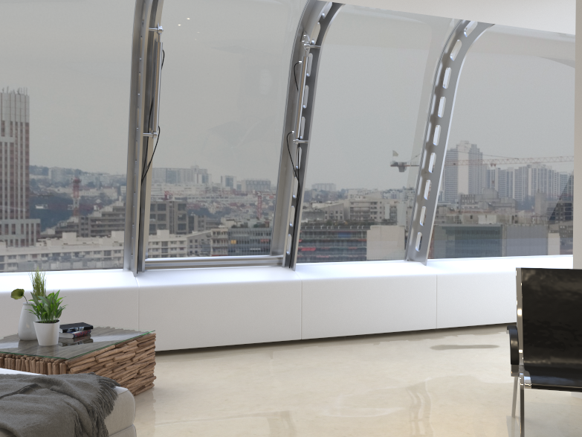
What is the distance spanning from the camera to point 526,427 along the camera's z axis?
401cm

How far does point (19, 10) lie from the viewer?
17.3 feet

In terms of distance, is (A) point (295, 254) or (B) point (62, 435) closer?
(B) point (62, 435)

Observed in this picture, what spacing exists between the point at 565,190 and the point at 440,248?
70.5 inches

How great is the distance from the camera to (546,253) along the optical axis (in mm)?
8101

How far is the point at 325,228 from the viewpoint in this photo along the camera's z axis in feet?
22.6

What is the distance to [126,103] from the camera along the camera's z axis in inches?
229

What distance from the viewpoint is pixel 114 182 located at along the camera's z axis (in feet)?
19.7

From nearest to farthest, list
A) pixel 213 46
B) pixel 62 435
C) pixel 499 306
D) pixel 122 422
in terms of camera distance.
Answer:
pixel 62 435, pixel 122 422, pixel 213 46, pixel 499 306

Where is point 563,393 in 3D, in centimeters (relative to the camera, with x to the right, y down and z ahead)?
(198, 127, 474)

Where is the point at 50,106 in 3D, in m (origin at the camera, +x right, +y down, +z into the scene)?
(-2.03, -0.94, 5.61)

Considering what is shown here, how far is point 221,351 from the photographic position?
6092 millimetres

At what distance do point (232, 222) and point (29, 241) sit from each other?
72.8 inches

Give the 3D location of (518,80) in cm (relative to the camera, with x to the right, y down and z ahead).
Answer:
(250, -152, 717)

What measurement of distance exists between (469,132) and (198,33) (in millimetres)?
3146

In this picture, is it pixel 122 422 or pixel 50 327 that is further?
pixel 50 327

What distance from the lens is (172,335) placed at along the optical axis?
19.4 feet

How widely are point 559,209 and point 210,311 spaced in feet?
14.9

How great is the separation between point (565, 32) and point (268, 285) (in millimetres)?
3531

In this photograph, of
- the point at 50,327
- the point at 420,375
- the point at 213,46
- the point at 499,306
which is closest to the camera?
the point at 50,327

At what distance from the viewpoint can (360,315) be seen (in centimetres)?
660

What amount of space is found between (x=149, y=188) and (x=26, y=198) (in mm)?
1048
